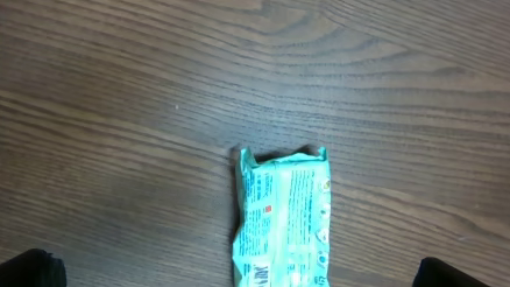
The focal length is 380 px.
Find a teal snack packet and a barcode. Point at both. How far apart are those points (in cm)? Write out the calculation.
Teal snack packet: pixel (281, 244), depth ≈ 28.7 cm
Barcode: pixel (260, 278), depth ≈ 29.0 cm
Difference in the image plane ≈ 3.1 cm
Depth difference = 29.0 - 28.7 = 0.3 cm
Distance = √(difference in the image plane² + depth difference²) = √(3.1² + 0.3²) = 3.1 cm
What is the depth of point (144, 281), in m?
0.297
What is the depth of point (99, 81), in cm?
28.8
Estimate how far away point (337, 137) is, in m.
0.314
